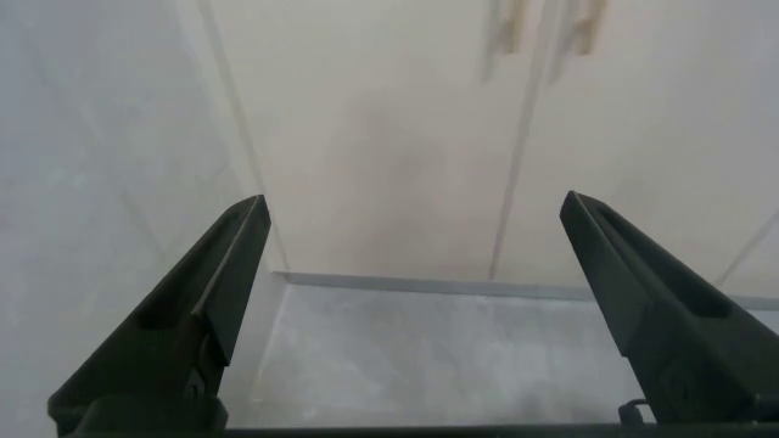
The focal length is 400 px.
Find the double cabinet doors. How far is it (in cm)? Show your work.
Position in the image: (402, 134)
Opposite edges: (251, 139), (514, 139)
Size in the image = 514 - 251 = 263 px
Physical size ≈ 34.9 cm
Distance = focal length × physical size / size in the image = 400 × 34.9 / 263 = 53.1 cm
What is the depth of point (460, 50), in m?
0.42
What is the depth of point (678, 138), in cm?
46.2
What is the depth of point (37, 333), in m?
0.32
